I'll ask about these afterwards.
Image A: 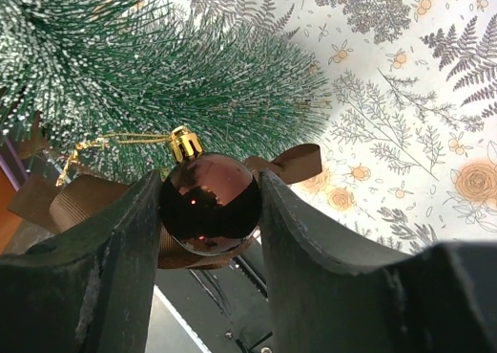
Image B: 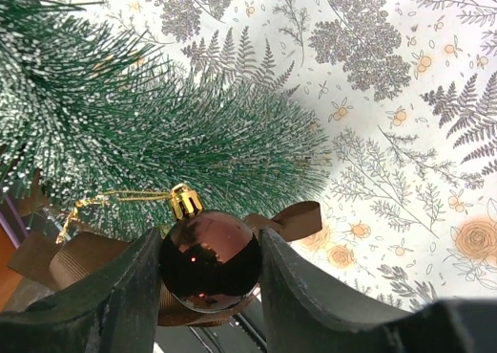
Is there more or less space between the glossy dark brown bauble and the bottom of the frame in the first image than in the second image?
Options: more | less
more
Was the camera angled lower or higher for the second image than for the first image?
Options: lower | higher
higher
